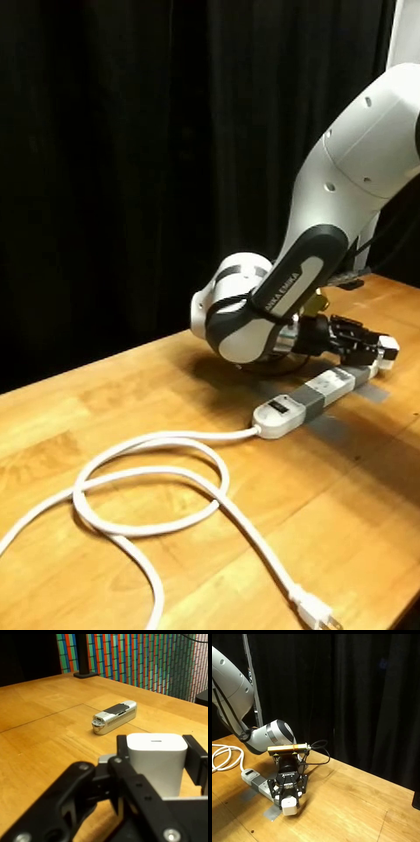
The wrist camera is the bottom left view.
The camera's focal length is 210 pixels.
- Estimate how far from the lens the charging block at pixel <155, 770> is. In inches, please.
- Roughly 5.7 in
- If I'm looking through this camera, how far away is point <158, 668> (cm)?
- Roughly 109.6 cm
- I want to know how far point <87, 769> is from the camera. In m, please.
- Roughly 0.114 m
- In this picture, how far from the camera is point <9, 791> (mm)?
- Roughly 215 mm
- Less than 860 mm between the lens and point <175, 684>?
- No
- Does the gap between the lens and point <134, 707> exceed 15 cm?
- Yes
